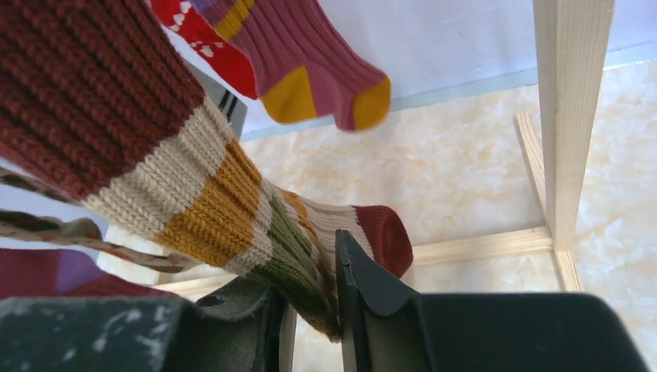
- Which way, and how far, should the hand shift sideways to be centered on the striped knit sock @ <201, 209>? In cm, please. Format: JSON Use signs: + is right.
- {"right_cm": -2.3}
